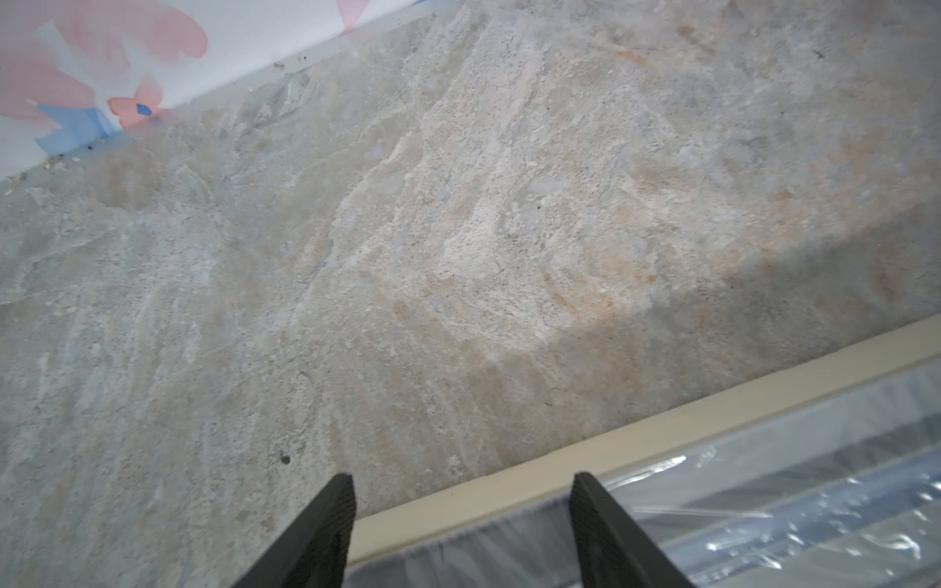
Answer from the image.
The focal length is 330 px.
I'd like to know the vertical offset, gripper frame, from my fingers' line to the plastic wrap at [792, 529]. Report lengths in millimeters. Answer in a sentence.
The vertical component of the plastic wrap at [792, 529]'s offset from the gripper axis, in the wrist image, is 57 millimetres down.
How far should the end effector advance along its axis to be level with the plastic wrap at [792, 529] in millimeters? Answer in a sentence.
Moving straight along its axis, the tool tip reaches the level of the plastic wrap at [792, 529] after 21 millimetres.
what's the side-to-side gap from the fingers to the plastic wrap at [792, 529]
Report lengths in millimeters. Answer in a sentence.
Measured left/right from the fingertips, the plastic wrap at [792, 529] sits 140 millimetres right.
